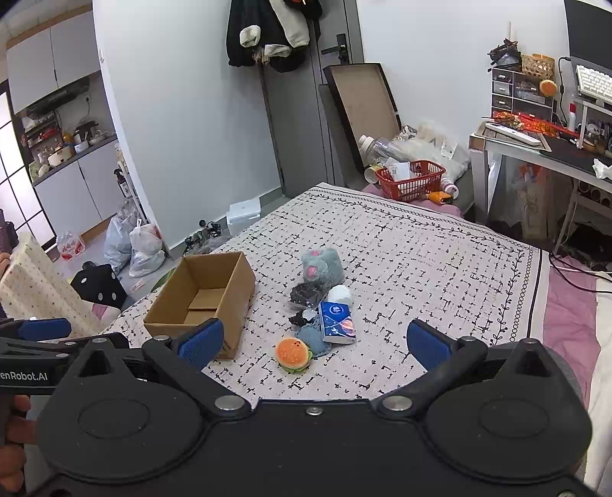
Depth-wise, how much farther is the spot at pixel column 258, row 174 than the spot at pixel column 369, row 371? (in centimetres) In this image, the spot at pixel column 258, row 174 is behind the spot at pixel column 369, row 371 by roughly 143.3 cm.
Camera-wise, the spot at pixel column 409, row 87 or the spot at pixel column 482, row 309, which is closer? Comparing the spot at pixel column 409, row 87 with the spot at pixel column 482, row 309, the nearer to the camera is the spot at pixel column 482, row 309.
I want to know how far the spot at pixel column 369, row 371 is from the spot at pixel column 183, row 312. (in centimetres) distance from the spot at pixel column 369, row 371 to the spot at pixel column 183, row 312 is roughly 39.4 cm
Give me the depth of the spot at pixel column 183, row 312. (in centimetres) Along the camera's viewing axis, the spot at pixel column 183, row 312 is 54.9 cm out.
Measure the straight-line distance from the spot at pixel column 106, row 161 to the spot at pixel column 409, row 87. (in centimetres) The spot at pixel column 106, row 161 and the spot at pixel column 409, row 87 are 241.9 cm apart.
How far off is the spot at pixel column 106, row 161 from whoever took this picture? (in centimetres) From where the picture was taken, the spot at pixel column 106, row 161 is about 194.0 cm away.
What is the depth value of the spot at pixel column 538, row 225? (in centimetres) In camera coordinates, the spot at pixel column 538, row 225 has a depth of 75.1 cm.
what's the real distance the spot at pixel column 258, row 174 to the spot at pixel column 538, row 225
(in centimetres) The distance separating the spot at pixel column 258, row 174 and the spot at pixel column 538, row 225 is roughly 162.0 cm.
